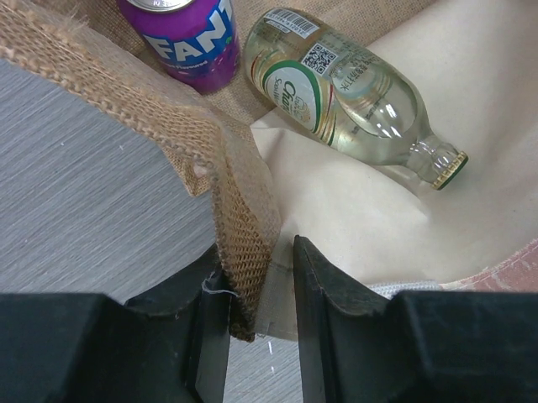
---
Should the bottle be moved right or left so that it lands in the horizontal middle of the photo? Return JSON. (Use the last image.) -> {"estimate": "left"}
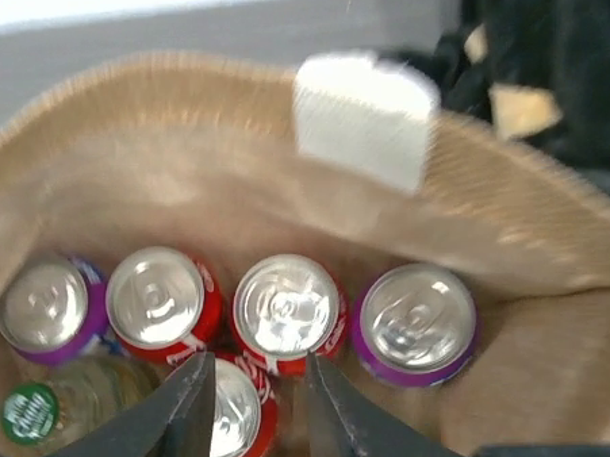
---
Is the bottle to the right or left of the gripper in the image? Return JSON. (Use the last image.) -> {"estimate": "left"}
